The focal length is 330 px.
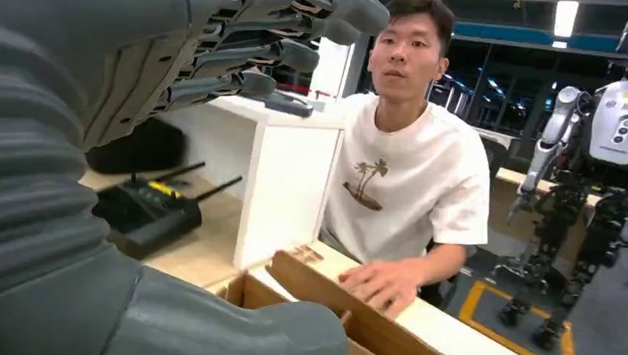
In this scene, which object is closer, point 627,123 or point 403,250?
point 403,250

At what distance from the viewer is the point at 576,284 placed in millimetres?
1835

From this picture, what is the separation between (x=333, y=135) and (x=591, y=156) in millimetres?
1706

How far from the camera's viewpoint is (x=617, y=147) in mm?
1541

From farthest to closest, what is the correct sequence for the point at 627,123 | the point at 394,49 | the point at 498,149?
the point at 627,123
the point at 498,149
the point at 394,49

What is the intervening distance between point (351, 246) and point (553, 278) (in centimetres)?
189.6

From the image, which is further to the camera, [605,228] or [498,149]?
[605,228]

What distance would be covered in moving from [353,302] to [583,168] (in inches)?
79.82

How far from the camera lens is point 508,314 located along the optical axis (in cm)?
200.8

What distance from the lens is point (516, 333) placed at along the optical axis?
1.895 m

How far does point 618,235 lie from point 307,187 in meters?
1.932

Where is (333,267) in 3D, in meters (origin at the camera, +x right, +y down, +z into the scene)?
(0.034, 0.161, 0.577)

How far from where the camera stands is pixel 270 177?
477 mm

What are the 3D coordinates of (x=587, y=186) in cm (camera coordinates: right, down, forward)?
(146.3, 4.6, 172.0)

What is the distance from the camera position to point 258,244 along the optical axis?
0.501 meters

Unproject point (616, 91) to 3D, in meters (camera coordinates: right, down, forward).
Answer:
(1.439, -0.408, 1.535)

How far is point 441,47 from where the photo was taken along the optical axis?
67.1 centimetres

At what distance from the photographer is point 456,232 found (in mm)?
694

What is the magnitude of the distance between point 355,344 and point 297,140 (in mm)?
315

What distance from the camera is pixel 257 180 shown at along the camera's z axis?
0.455 m

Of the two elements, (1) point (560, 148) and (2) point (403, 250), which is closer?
(2) point (403, 250)

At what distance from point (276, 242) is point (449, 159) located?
1.425ft

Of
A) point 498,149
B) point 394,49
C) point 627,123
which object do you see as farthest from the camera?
point 627,123
